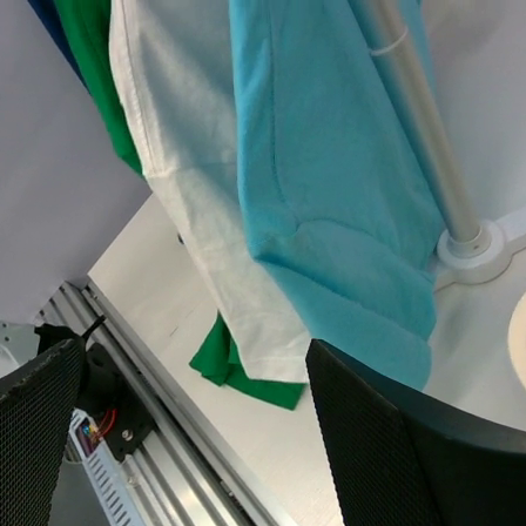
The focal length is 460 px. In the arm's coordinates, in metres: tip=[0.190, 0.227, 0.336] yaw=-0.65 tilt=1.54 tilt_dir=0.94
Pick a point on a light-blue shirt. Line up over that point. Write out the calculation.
Light-blue shirt: at (334, 200)
Where the gripper would land: (436, 515)
Offset right in the picture ≈ 0.038 m (measured parallel to the ground, though from here the point appears left of the landing spot)
Offset up in the picture ≈ 0.123 m
Picture right, in the arm's axes = (cos(yaw), sin(yaw)) = (cos(-0.65), sin(-0.65)) = (0.796, -0.605)
Picture up, in the arm's axes = (-sin(yaw), cos(yaw)) = (0.605, 0.796)
Move = offset right × picture right + offset up × picture up = 0.038 × (0.796, -0.605) + 0.123 × (0.605, 0.796) = (0.105, 0.075) m
New position = tip + move = (0.190, 0.227) + (0.105, 0.075) = (0.295, 0.302) m
Distance to move = √(0.105² + 0.075²) = 0.129 m
Lined up already (within 0.02 m)? 0.129 ≥ 0.02, so no
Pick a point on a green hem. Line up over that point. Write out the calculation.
Green hem: at (228, 358)
Where the gripper would land: (436, 515)
Offset right in the picture ≈ -0.165 m
Offset up in the picture ≈ 0.180 m
Picture right, in the arm's axes = (cos(yaw), sin(yaw)) = (cos(-0.65), sin(-0.65)) = (0.796, -0.605)
Picture up, in the arm's axes = (-sin(yaw), cos(yaw)) = (0.605, 0.796)
Move = offset right × picture right + offset up × picture up = -0.165 × (0.796, -0.605) + 0.180 × (0.605, 0.796) = (-0.022, 0.243) m
New position = tip + move = (0.190, 0.227) + (-0.022, 0.243) = (0.168, 0.470) m
Distance to move = √((-0.022)² + 0.243²) = 0.244 m
Lined up already (within 0.02 m)? 0.244 ≥ 0.02, so no
